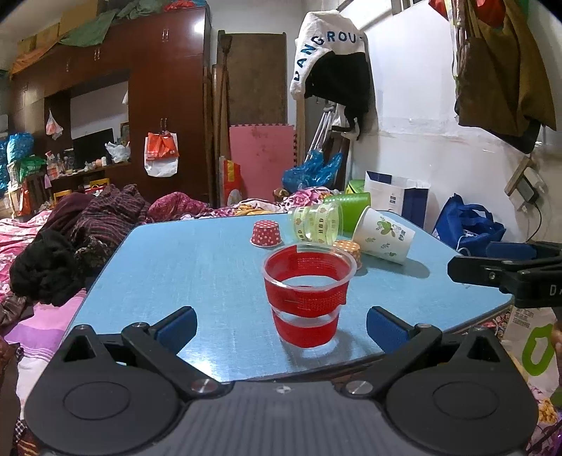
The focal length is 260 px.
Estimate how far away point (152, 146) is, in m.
2.19
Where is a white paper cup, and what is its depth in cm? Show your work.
Position in the image: (381, 236)
Opposite edges: (376, 256), (390, 218)
Size in the image = √((390 − 376)² + (256 − 218)²) = 40 px
Actual size ≈ 5.8 cm
Distance = focal length × actual size / size in the image = 260 × 5.8 / 40 = 37.7 cm
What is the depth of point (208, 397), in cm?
5.6
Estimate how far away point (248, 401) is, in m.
0.06
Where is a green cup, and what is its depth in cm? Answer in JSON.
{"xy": [352, 203], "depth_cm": 44.8}
